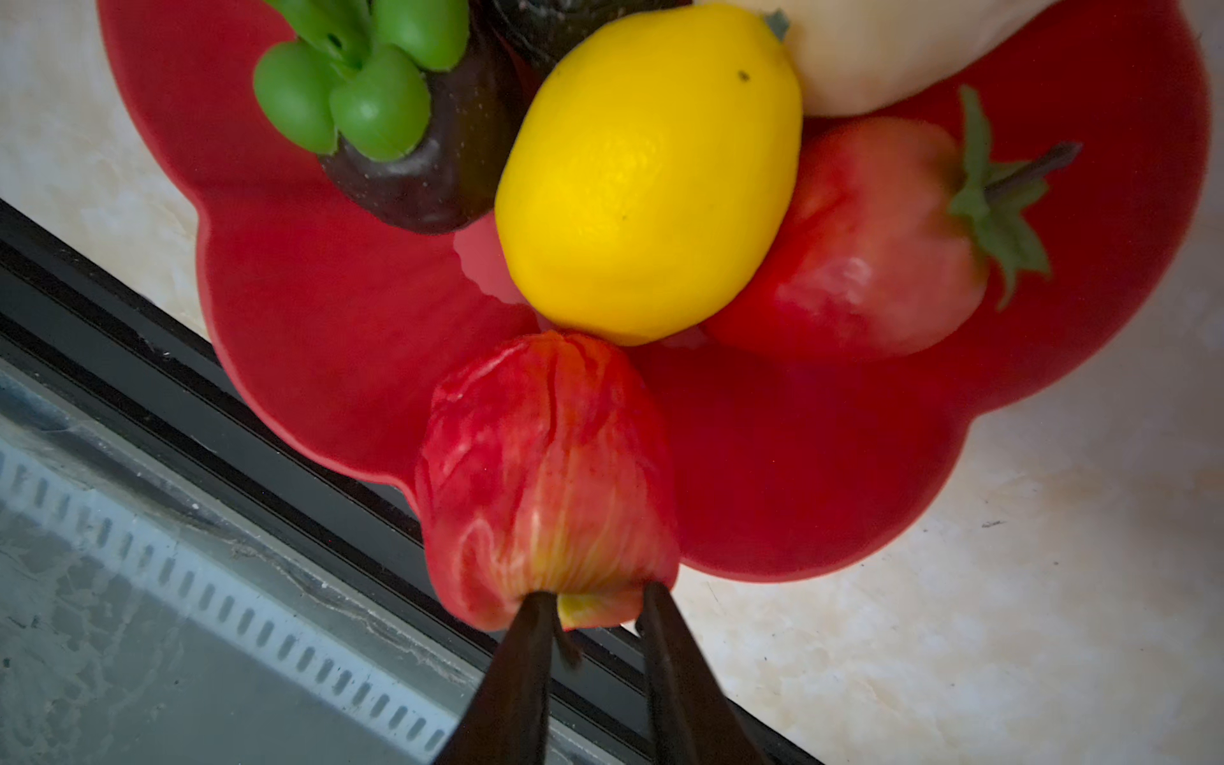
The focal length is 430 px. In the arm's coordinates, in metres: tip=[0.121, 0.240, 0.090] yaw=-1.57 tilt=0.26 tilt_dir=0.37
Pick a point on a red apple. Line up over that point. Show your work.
Red apple: at (544, 476)
Spot straight below the gripper: (599, 612)
Error right in the picture: about -0.010 m
Error up in the picture: about 0.035 m
Picture right, in the arm's axes = (cos(yaw), sin(yaw)) = (cos(-1.57), sin(-1.57)) = (0.001, -1.000)
Picture up, in the arm's axes = (-sin(yaw), cos(yaw)) = (1.000, 0.001)
Move = error right * picture right + error up * picture up = -0.010 * (0.001, -1.000) + 0.035 * (1.000, 0.001) = (0.035, 0.010) m
New position = tip + move = (0.121, 0.240) + (0.035, 0.010) = (0.156, 0.250) m
Length of the move = sqrt(0.035^2 + 0.010^2) = 0.036 m
Already lined up (within 0.02 m)? 0.036 >= 0.02, so no
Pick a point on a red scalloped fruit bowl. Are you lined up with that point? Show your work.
Red scalloped fruit bowl: at (299, 319)
Spot straight below the gripper: (599, 612)
Error right in the picture: about -0.098 m
Error up in the picture: about 0.055 m
Picture right, in the arm's axes = (cos(yaw), sin(yaw)) = (cos(-1.57), sin(-1.57)) = (0.001, -1.000)
Picture up, in the arm's axes = (-sin(yaw), cos(yaw)) = (1.000, 0.001)
Move = error right * picture right + error up * picture up = -0.098 * (0.001, -1.000) + 0.055 * (1.000, 0.001) = (0.055, 0.098) m
New position = tip + move = (0.121, 0.240) + (0.055, 0.098) = (0.176, 0.338) m
Length of the move = sqrt(0.055^2 + 0.098^2) = 0.112 m
Lined up (within 0.02 m)? 0.112 >= 0.02, so no
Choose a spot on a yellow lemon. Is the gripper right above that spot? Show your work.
Yellow lemon: at (649, 172)
Spot straight below the gripper: (599, 612)
Error right in the picture: about 0.009 m
Error up in the picture: about 0.087 m
Picture right, in the arm's axes = (cos(yaw), sin(yaw)) = (cos(-1.57), sin(-1.57)) = (0.001, -1.000)
Picture up, in the arm's axes = (-sin(yaw), cos(yaw)) = (1.000, 0.001)
Move = error right * picture right + error up * picture up = 0.009 * (0.001, -1.000) + 0.087 * (1.000, 0.001) = (0.087, -0.009) m
New position = tip + move = (0.121, 0.240) + (0.087, -0.009) = (0.208, 0.231) m
Length of the move = sqrt(0.087^2 + (-0.009)^2) = 0.087 m
Lined up (within 0.02 m)? 0.087 >= 0.02, so no
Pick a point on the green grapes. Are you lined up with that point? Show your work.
Green grapes: at (398, 134)
Spot straight below the gripper: (599, 612)
Error right in the picture: about -0.047 m
Error up in the picture: about 0.097 m
Picture right, in the arm's axes = (cos(yaw), sin(yaw)) = (cos(-1.57), sin(-1.57)) = (0.001, -1.000)
Picture up, in the arm's axes = (-sin(yaw), cos(yaw)) = (1.000, 0.001)
Move = error right * picture right + error up * picture up = -0.047 * (0.001, -1.000) + 0.097 * (1.000, 0.001) = (0.097, 0.047) m
New position = tip + move = (0.121, 0.240) + (0.097, 0.047) = (0.218, 0.287) m
Length of the move = sqrt(0.097^2 + 0.047^2) = 0.108 m
Lined up (within 0.02 m)? 0.108 >= 0.02, so no
